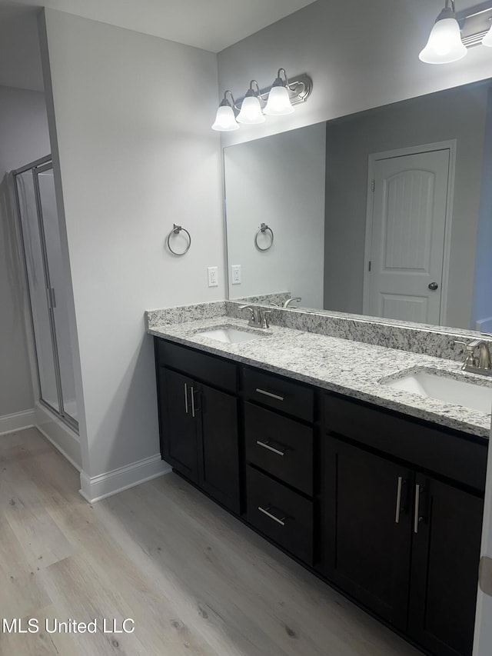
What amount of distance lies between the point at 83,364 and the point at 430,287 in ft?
5.52

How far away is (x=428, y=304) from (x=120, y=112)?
5.69 feet

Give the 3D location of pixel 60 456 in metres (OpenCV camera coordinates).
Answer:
(-1.19, 0.82, 3.02)

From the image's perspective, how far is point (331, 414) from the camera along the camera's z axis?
1.61 m

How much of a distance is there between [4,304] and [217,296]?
154 centimetres

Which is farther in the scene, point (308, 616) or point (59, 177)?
point (59, 177)

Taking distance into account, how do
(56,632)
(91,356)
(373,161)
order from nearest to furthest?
1. (56,632)
2. (373,161)
3. (91,356)

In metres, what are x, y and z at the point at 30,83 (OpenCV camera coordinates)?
(-1.36, -1.54, 2.96)

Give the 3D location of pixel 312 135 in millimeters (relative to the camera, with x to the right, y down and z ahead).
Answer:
(320, -925, 2262)

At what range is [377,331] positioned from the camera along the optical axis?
2.08 metres

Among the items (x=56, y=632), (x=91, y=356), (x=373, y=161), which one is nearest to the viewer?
(x=56, y=632)

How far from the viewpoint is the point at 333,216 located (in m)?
2.23

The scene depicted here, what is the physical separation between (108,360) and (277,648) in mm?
1515

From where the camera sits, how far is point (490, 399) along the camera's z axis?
1.53m

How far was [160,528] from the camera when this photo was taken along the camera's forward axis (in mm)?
2260

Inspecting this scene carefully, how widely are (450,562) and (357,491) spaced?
0.34 meters

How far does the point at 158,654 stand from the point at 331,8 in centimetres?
260

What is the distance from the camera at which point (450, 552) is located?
4.32 feet

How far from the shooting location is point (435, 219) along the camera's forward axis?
1.83 m

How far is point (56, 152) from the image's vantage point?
2.19 metres

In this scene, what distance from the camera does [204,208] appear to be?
272 cm

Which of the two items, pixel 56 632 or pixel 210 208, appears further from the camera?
pixel 210 208
